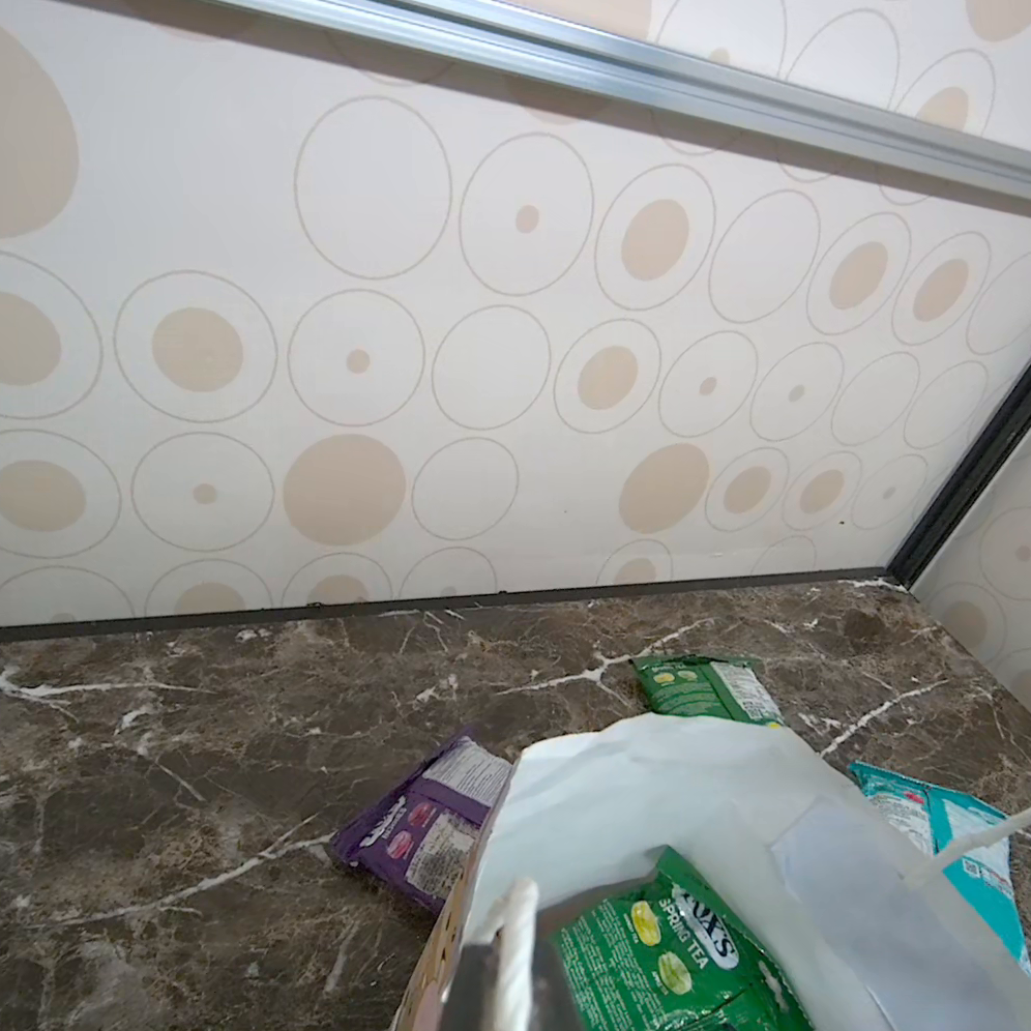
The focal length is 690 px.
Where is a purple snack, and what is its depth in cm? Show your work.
Location: (425, 834)
Edge pixels: (383, 883), (464, 735)
Size in pixels = sqrt((464 - 383)^2 + (883 - 735)^2) = 169 px
Physical size ≈ 12.0 cm
Distance = focal length * physical size / size in pixels = 690 * 12.0 / 169 = 49.0 cm
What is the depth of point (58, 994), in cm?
37.3
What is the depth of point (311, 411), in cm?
54.2
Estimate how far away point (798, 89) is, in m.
0.48
